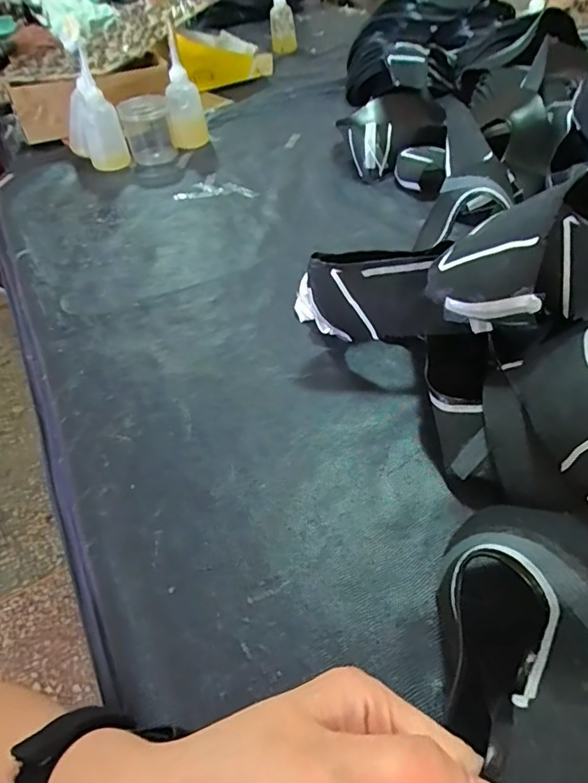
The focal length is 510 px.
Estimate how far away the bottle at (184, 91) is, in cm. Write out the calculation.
Opposite edges: (168, 20), (194, 150)
Real size ≈ 23.0 cm
Size in pixels = sqrt((194 - 168)^2 + (150 - 20)^2) = 133 px
Depth = focal length * real size / size in pixels = 510 * 23.0 / 133 = 88.2 cm
